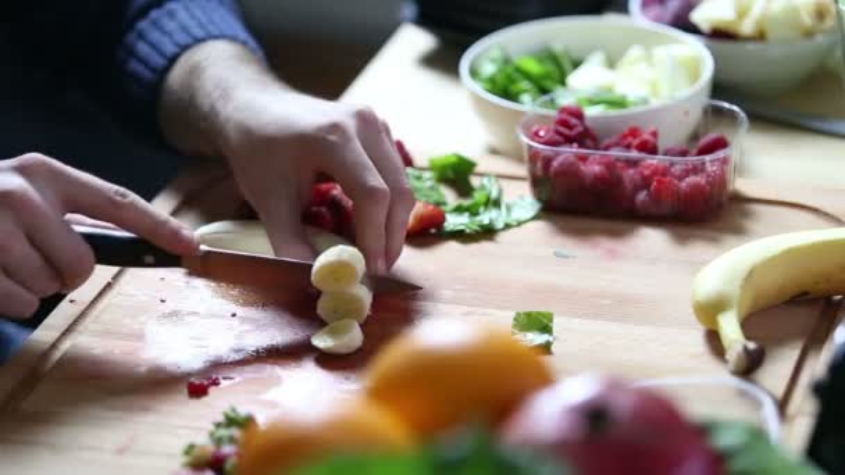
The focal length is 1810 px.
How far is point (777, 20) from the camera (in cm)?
125.6
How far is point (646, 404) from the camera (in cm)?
74.4
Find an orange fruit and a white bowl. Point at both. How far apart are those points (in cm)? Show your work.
Orange fruit: pixel (453, 374), depth ≈ 76.6 cm
White bowl: pixel (581, 46), depth ≈ 131.8 cm
Gap in the image plane ≈ 22.2 cm
Depth gap = 131.8 − 76.6 = 55.2 cm
Straight-line distance = √(gap in the image plane² + depth gap²) = √(22.2² + 55.2²) = 59.5 cm
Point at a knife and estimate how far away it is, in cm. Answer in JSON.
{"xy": [216, 264], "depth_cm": 108.1}
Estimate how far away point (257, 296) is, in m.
1.077
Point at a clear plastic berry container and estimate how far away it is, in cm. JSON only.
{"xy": [633, 165], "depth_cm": 114.2}
